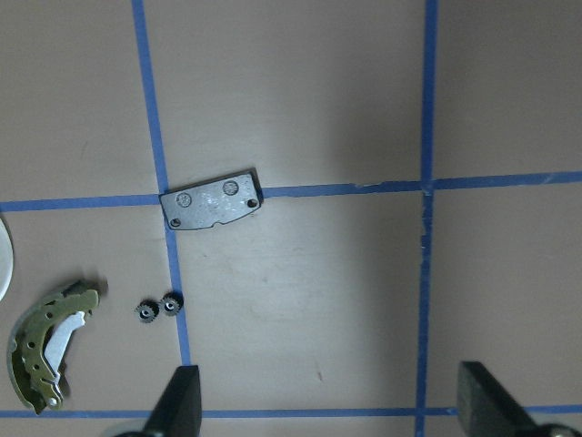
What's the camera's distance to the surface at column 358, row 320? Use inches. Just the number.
16.4
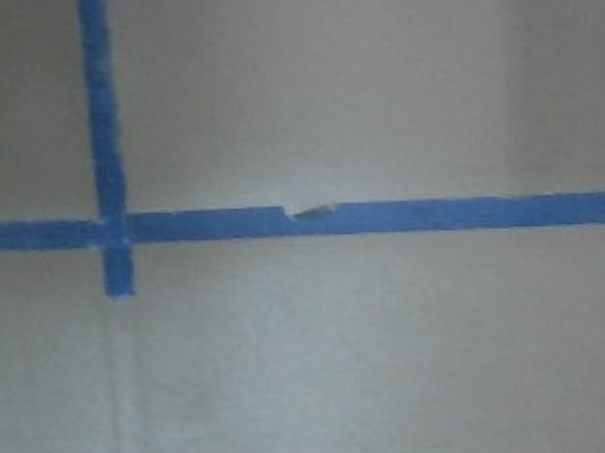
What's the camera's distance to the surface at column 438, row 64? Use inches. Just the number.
10.6
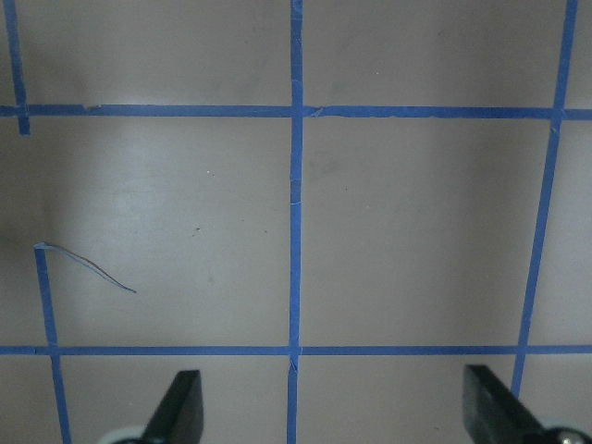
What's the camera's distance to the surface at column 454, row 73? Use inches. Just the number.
15.0
